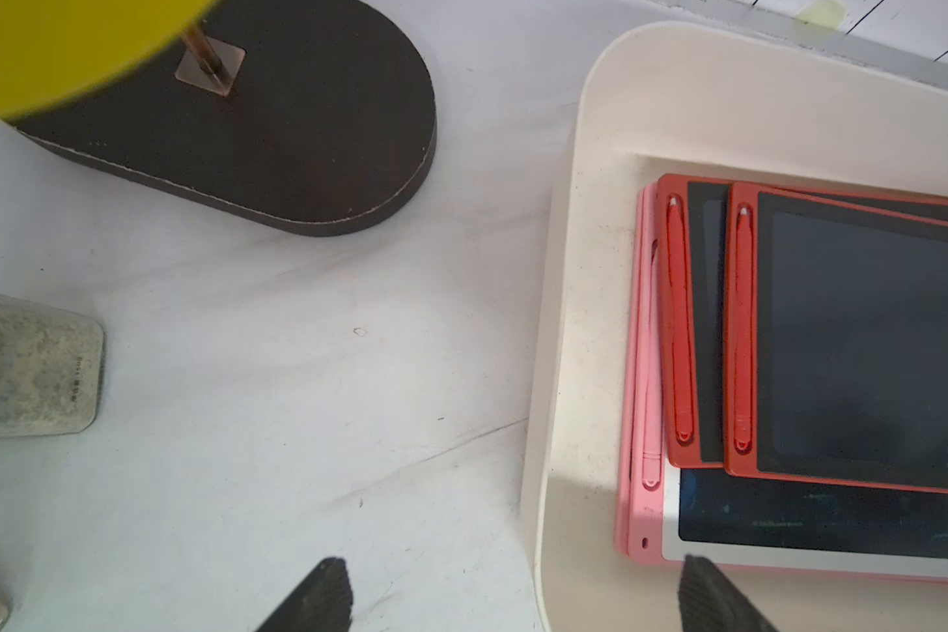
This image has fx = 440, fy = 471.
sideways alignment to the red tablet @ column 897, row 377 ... Right 215 mm
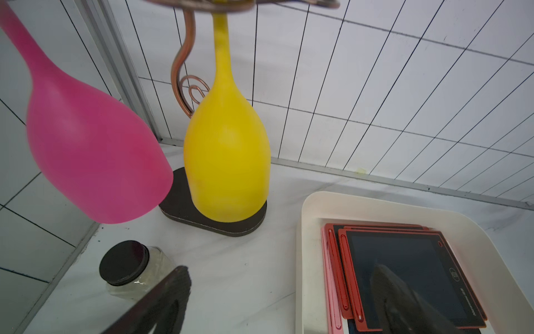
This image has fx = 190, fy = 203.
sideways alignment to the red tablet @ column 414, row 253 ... Right 275 mm
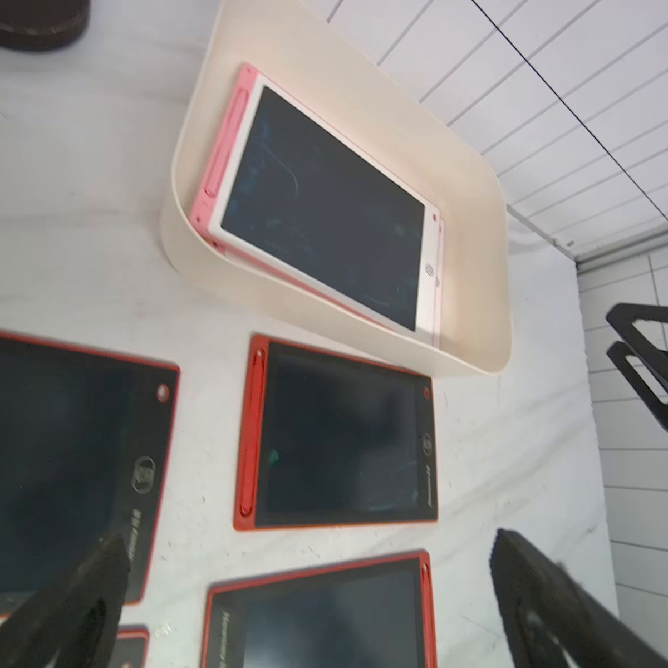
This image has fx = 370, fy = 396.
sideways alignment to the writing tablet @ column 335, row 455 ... Right 34 mm
